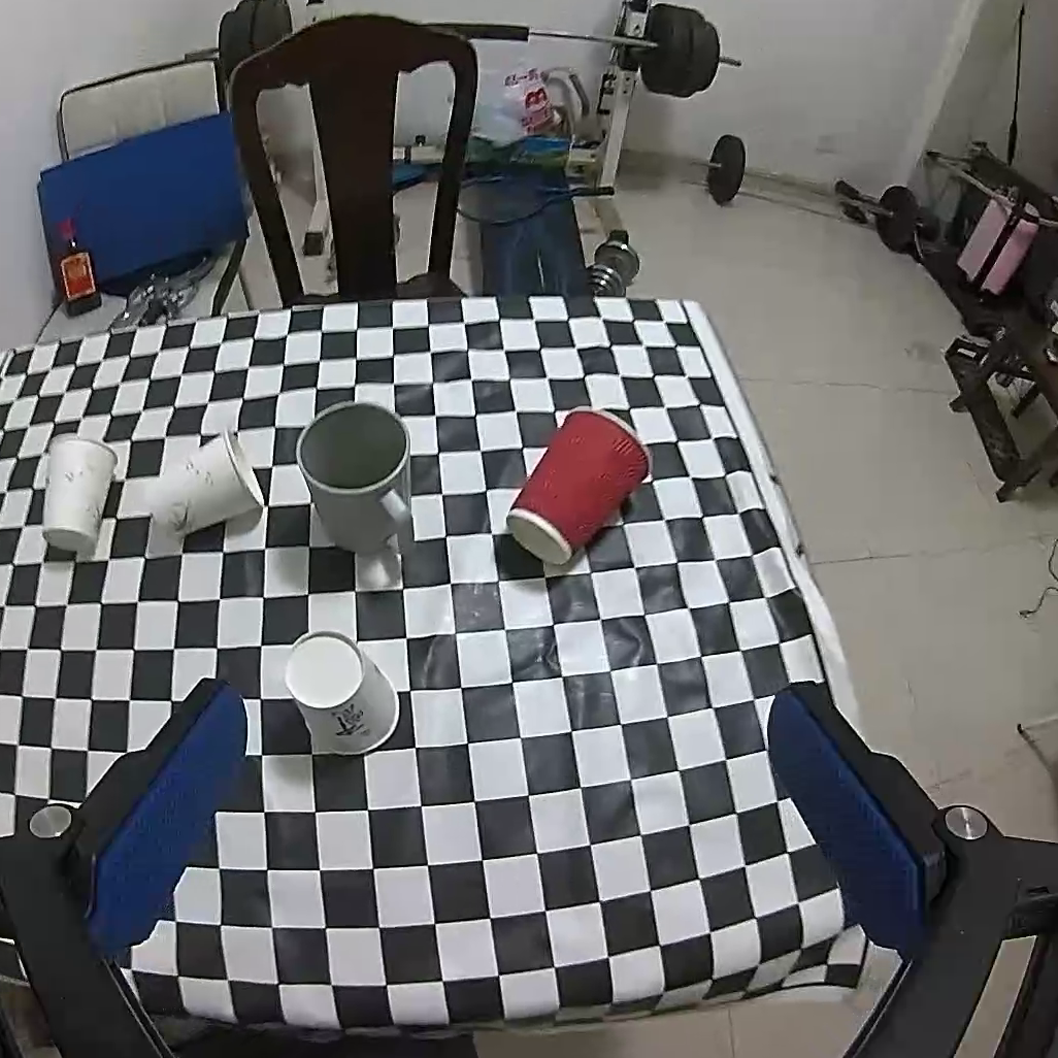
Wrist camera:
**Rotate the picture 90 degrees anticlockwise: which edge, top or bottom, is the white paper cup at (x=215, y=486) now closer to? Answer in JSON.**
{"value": "bottom"}

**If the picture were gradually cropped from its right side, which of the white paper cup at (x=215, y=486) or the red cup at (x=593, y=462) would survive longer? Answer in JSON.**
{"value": "the white paper cup"}

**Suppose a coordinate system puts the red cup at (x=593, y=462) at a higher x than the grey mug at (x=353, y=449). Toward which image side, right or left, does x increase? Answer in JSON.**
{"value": "right"}

